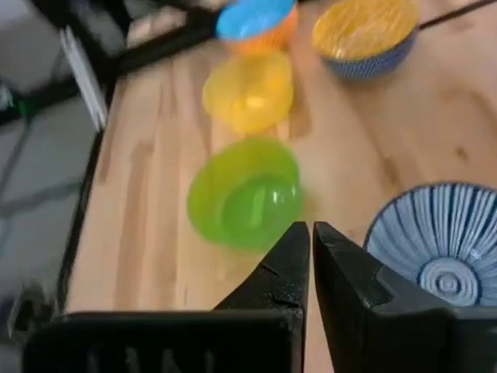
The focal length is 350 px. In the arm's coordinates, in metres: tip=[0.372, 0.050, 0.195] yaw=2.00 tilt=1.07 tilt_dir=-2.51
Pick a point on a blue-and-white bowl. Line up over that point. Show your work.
Blue-and-white bowl: pixel (464, 247)
Going straight down, the gripper lands at: (389, 361)
Gap right in the image ≈ 0.072 m
Gap up in the image ≈ 0.070 m
Image right, in the arm's axes = (cos(yaw), sin(yaw)) = (cos(2.00), sin(2.00)) = (-0.416, 0.909)
Image up, in the arm's axes = (-sin(yaw), cos(yaw)) = (-0.909, -0.416)
Move = gap right · image right + gap up · image up = 0.072 · (-0.416, 0.909) + 0.070 · (-0.909, -0.416) = (-0.094, 0.036) m
Target = tip + move = (0.372, 0.050) + (-0.094, 0.036) = (0.278, 0.086) m
Distance to move = √((-0.094)² + 0.036²) = 0.101 m
Already lined up (within 0.02 m)? 0.101 ≥ 0.02, so no
